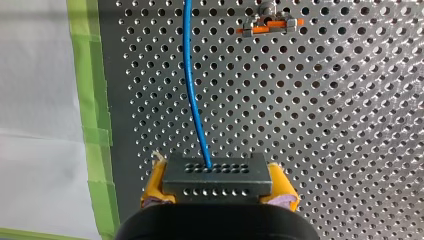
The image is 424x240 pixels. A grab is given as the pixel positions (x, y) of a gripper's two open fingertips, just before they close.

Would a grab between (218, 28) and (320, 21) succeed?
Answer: Yes

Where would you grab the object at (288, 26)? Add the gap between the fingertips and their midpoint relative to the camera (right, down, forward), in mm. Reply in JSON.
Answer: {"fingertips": [[267, 47], [268, 0]], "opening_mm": 31, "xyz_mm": [38, -71, 207]}

